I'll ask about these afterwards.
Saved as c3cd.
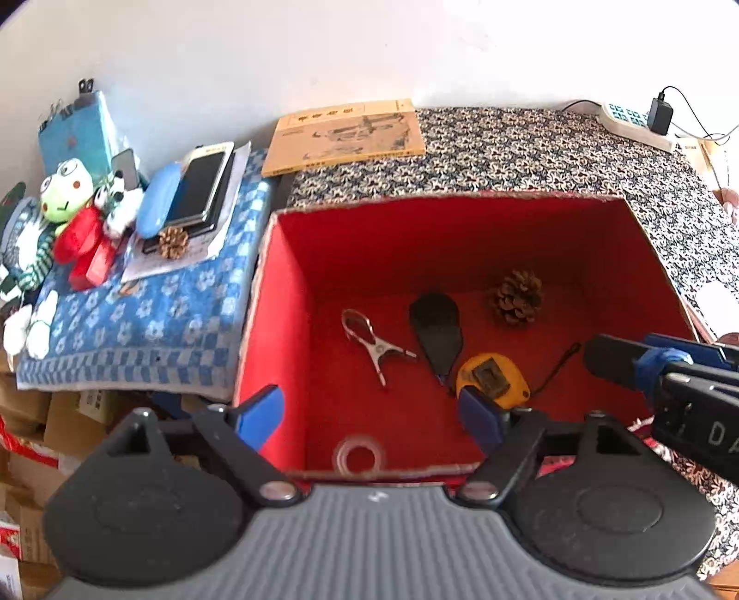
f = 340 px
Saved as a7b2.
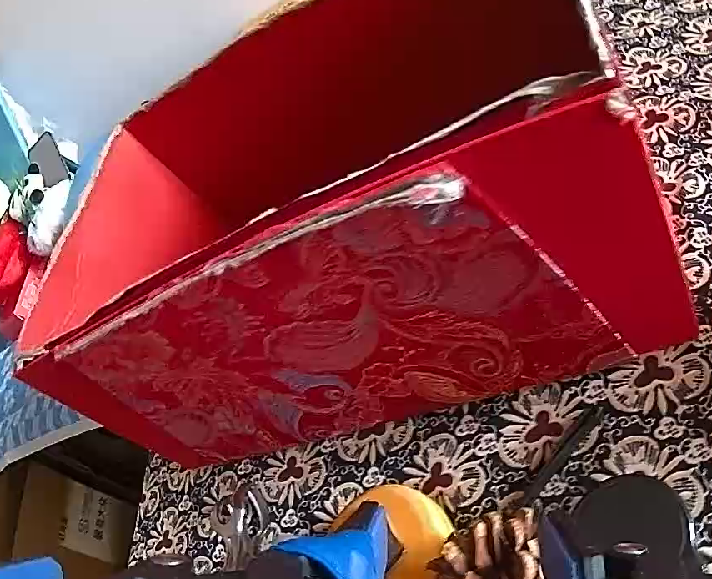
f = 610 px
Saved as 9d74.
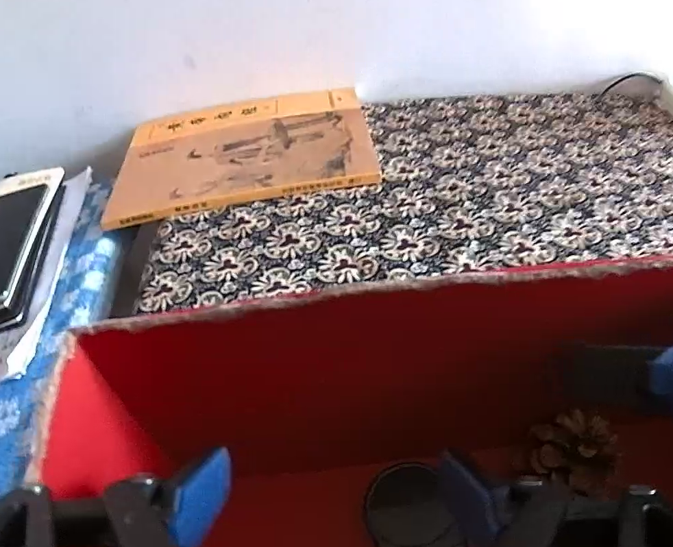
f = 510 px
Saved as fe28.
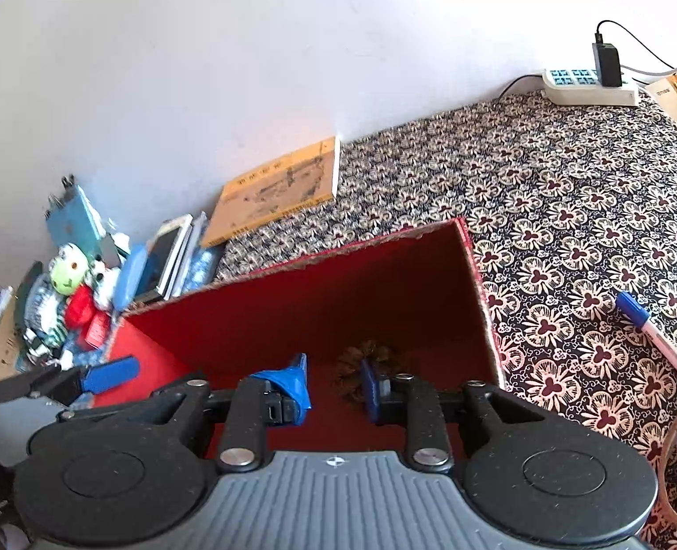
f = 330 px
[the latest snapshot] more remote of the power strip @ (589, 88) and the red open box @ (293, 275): The power strip.
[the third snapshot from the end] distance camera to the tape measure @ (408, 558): 215 mm.
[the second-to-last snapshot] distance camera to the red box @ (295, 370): 185 mm.
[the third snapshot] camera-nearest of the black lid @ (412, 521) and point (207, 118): The black lid @ (412, 521).
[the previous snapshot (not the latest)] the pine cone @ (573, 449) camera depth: 202 mm.
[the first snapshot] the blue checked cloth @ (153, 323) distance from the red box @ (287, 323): 249 mm.
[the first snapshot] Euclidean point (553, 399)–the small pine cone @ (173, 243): 487 mm.
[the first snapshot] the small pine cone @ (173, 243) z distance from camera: 406 mm.
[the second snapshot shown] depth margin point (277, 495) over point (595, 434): 78 mm.
